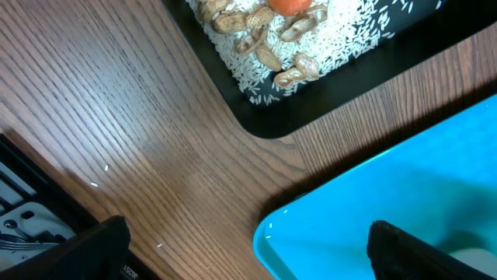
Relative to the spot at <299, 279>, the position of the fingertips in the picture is higher.
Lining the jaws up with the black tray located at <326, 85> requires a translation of 2.2 inches to the right and 1.1 inches up.
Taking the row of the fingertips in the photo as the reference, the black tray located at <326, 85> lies above it.
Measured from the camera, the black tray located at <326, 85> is 7.3 inches away.
